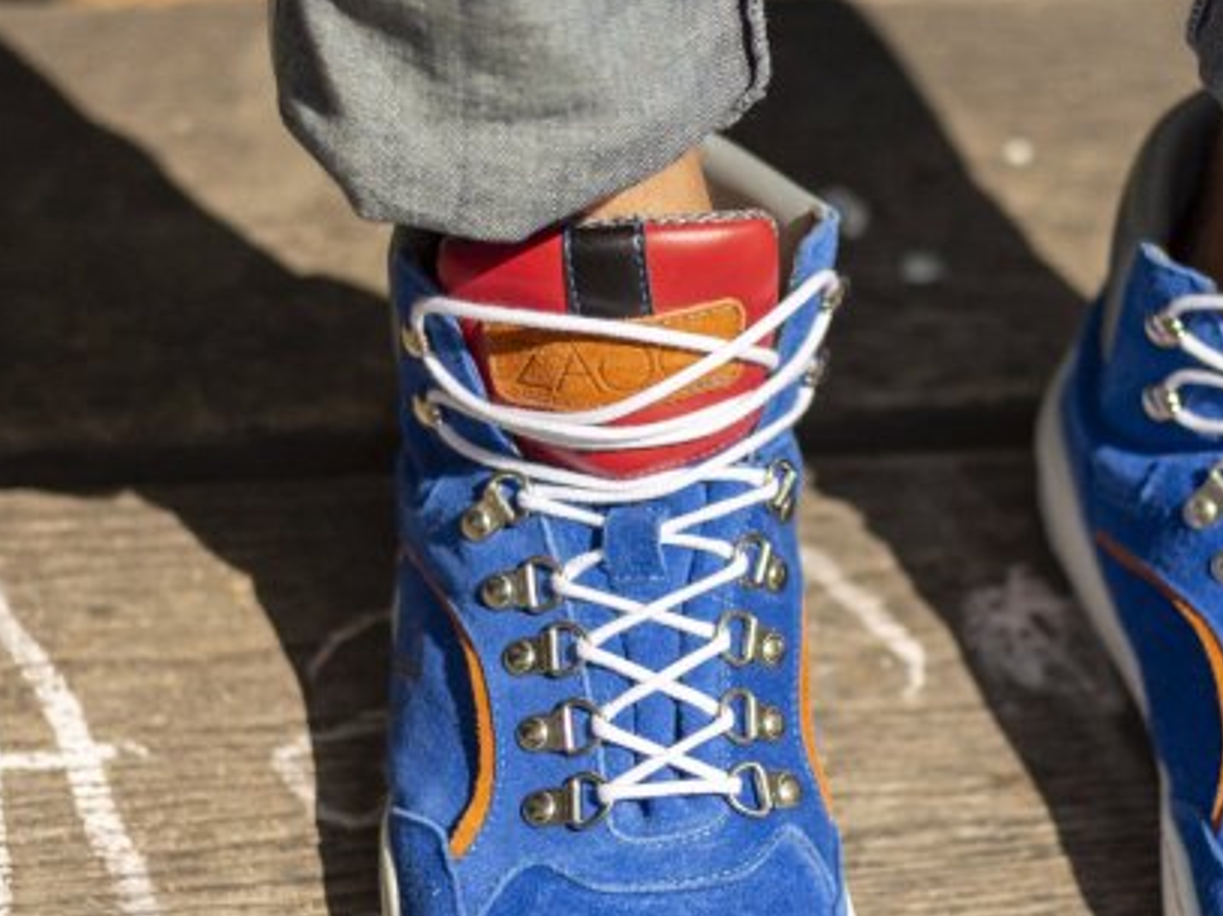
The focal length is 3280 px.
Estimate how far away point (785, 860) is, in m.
0.747
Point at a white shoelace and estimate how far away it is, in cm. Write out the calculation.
Position in the image: (677, 530)
Endpoints: (611, 319), (683, 794)
Size in the image = √((683 − 611)² + (794 − 319)²) = 480 px
Actual size ≈ 10.9 cm
Distance from the camera = focal length × actual size ÷ size in the image = 3280 × 10.9 ÷ 480 = 74.5 cm
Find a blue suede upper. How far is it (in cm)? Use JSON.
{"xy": [638, 902], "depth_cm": 73.0}
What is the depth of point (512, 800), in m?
0.739
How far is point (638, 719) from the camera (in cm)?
74.8
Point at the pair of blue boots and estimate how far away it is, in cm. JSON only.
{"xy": [692, 722], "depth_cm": 74.9}
